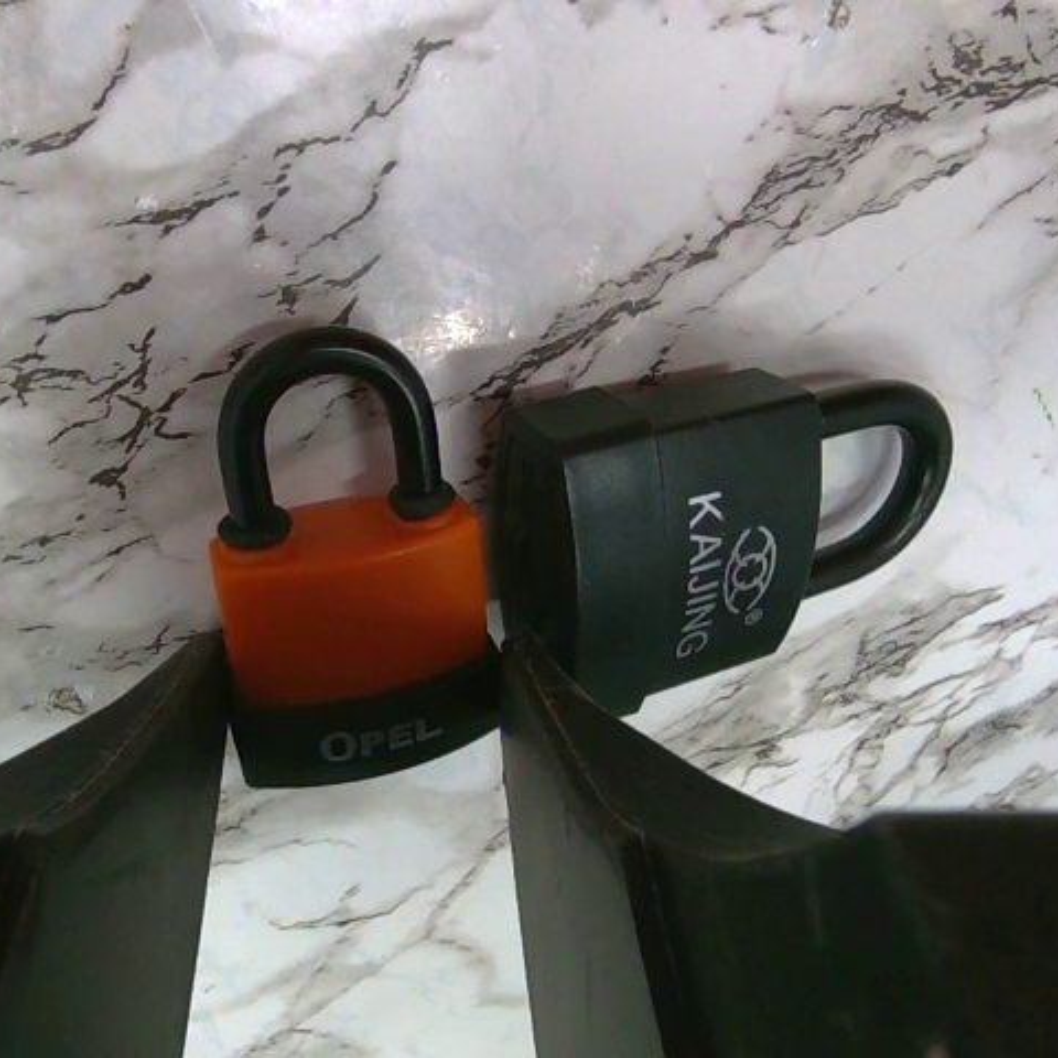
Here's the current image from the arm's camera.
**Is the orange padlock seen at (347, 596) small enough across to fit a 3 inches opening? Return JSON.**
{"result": true}

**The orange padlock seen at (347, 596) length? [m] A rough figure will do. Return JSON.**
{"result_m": 0.07}

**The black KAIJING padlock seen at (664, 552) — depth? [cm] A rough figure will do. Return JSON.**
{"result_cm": 13}

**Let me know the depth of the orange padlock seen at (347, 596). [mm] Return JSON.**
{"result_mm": 131}

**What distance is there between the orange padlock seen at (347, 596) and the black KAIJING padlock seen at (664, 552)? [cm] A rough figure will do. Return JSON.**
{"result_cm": 5}

